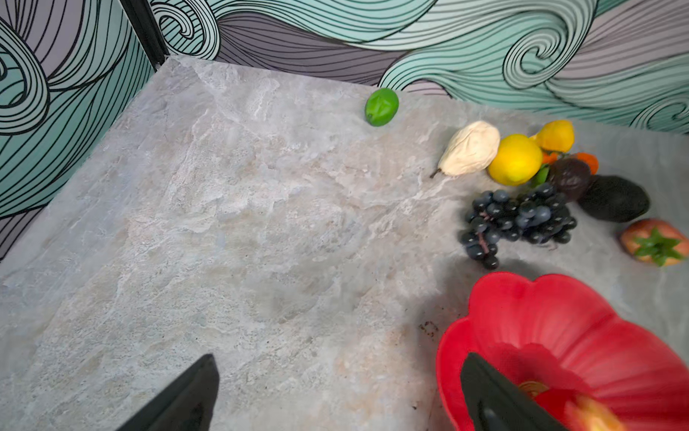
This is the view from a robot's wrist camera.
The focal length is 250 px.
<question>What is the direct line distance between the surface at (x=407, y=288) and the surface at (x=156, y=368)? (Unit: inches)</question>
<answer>10.6 in</answer>
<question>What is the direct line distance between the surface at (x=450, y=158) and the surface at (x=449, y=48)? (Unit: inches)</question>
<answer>9.1 in</answer>
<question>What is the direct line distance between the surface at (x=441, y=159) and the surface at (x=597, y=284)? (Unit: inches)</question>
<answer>10.0 in</answer>
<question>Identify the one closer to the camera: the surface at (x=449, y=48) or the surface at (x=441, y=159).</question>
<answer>the surface at (x=441, y=159)</answer>
